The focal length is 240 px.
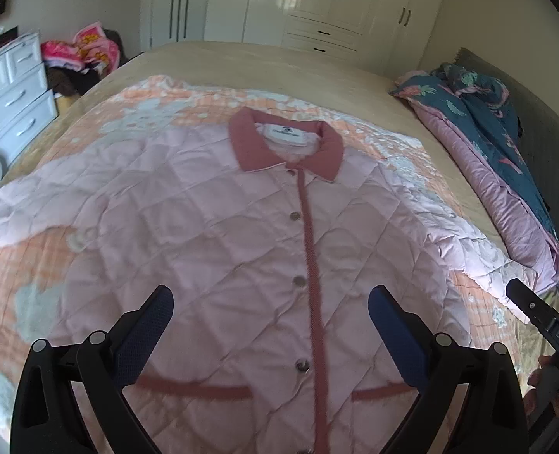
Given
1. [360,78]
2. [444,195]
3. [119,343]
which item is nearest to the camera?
[119,343]

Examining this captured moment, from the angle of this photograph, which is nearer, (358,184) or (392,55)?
(358,184)

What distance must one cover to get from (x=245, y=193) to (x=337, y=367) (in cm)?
25.9

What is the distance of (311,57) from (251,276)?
1.47 metres

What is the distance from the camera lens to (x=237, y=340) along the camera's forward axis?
0.21m

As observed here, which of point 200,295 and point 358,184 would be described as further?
point 358,184

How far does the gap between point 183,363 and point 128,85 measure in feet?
2.66

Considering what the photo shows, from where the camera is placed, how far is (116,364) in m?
0.05

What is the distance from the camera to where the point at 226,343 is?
0.21m

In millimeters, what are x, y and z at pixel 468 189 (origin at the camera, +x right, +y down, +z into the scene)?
(643, -122, 613)

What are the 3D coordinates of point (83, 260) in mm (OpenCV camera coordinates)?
(-234, 42, 214)

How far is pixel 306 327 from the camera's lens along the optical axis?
0.24 m

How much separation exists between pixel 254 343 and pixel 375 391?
0.14 m

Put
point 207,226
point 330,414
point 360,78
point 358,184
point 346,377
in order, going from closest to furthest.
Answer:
point 330,414, point 346,377, point 207,226, point 358,184, point 360,78

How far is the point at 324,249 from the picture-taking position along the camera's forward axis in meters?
0.31

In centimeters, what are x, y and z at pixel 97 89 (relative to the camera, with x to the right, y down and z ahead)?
(-61.7, -47.0, 53.3)

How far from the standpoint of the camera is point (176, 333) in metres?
0.20

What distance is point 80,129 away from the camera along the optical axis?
1.256 feet

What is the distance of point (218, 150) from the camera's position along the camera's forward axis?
1.259 ft

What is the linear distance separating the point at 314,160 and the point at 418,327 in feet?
1.24

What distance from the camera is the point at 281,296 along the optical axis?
25.6 centimetres

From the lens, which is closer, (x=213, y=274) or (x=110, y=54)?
(x=213, y=274)

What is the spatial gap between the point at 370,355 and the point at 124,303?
273mm
